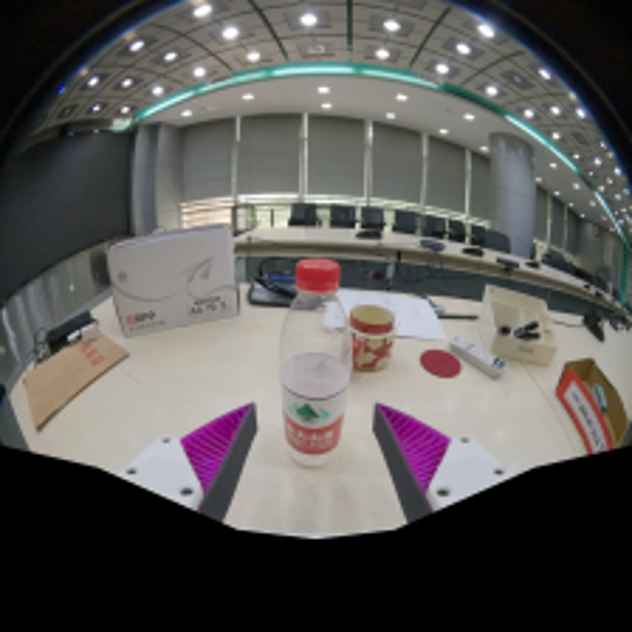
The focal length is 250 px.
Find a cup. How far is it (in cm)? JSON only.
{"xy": [371, 328], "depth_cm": 38.5}
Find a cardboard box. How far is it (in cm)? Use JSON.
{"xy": [165, 280], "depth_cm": 46.7}
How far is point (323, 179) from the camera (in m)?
4.54
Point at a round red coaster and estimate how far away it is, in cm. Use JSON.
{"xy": [438, 362], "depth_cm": 43.6}
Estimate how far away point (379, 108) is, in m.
3.18
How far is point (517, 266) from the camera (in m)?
1.54
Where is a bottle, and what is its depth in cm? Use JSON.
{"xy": [317, 356], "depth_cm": 18.2}
